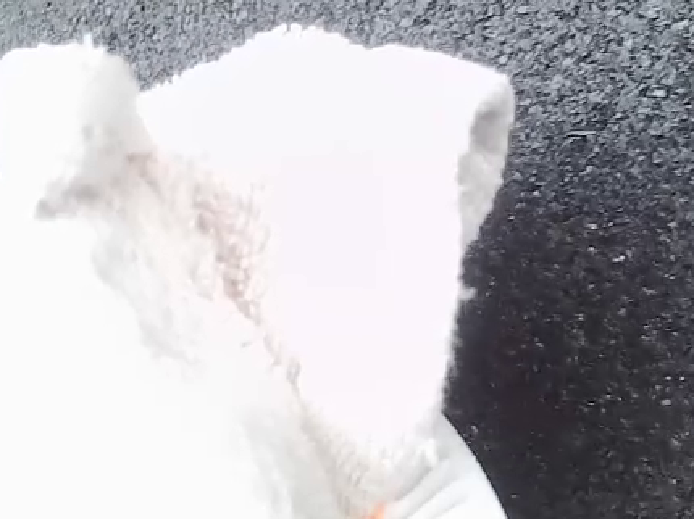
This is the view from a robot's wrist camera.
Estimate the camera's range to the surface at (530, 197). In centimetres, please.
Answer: Close to 14.1 cm.
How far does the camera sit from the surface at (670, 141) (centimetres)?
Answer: Its depth is about 12.7 cm.
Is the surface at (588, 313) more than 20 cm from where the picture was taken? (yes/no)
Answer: No
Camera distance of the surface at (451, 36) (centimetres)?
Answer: 14.5 cm from the camera.
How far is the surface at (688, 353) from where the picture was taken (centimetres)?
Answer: I'd estimate 12.9 cm.
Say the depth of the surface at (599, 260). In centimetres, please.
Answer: The depth is 13.6 cm.
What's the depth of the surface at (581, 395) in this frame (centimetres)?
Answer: Somewhere near 13.9 cm.
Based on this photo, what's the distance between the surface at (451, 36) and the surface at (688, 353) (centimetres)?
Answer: Straight line: 6.5 cm.
